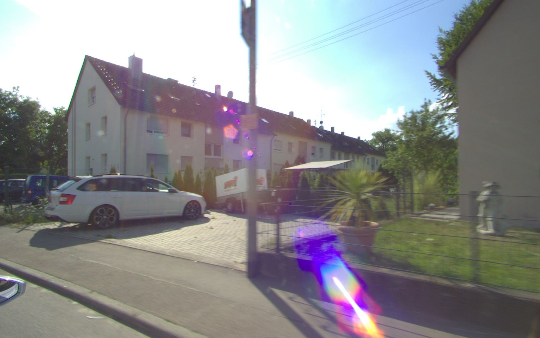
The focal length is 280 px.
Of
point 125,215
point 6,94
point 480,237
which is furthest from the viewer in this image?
point 6,94

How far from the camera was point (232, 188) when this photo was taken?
11.5 m

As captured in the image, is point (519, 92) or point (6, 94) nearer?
point (519, 92)

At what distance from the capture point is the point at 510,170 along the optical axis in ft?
21.1

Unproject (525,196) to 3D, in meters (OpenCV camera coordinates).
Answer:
(5.76, 0.48, 6.23)

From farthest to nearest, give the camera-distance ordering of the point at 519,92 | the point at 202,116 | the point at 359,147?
1. the point at 359,147
2. the point at 202,116
3. the point at 519,92

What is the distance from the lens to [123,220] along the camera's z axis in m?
7.80

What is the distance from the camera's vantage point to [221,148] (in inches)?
1005

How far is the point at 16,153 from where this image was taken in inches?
1180

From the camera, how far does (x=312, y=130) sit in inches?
1696

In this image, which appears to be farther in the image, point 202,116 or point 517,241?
point 202,116

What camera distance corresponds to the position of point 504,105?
6518 millimetres

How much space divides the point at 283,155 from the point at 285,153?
1.31 feet

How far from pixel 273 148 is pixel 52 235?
26361 millimetres

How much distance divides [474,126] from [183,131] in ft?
66.0

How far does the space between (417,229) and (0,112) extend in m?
42.5

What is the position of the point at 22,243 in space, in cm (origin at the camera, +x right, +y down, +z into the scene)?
(-558, 150, 622)

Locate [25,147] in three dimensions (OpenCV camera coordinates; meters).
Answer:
(-27.34, -2.83, 30.85)

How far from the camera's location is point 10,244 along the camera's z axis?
623 cm

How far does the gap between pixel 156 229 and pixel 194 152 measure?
1577cm

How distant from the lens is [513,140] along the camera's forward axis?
6.41m

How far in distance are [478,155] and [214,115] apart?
22053 millimetres

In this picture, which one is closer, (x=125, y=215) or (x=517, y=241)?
(x=517, y=241)
